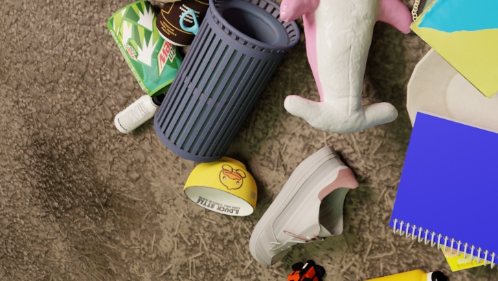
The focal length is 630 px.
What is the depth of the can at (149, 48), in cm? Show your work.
Endpoints: (120, 9), (166, 90)
True span ≈ 15.4 cm
Apparent span = √((166 − 120)² + (90 − 9)²) = 93 px
Distance = focal length × true span / apparent span = 630 × 15.4 / 93 = 104.3 cm
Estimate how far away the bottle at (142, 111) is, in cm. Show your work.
Endpoints: (115, 128), (164, 94)
True span ≈ 10.3 cm
Apparent span = √((164 − 115)² + (128 − 94)²) = 60 px
Distance = focal length × true span / apparent span = 630 × 10.3 / 60 = 108.2 cm
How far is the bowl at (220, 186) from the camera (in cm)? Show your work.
Endpoints: (183, 187), (257, 187)
True span ≈ 11.8 cm
Apparent span = 257 − 183 = 74 px
Distance = focal length × true span / apparent span = 630 × 11.8 / 74 = 100.5 cm
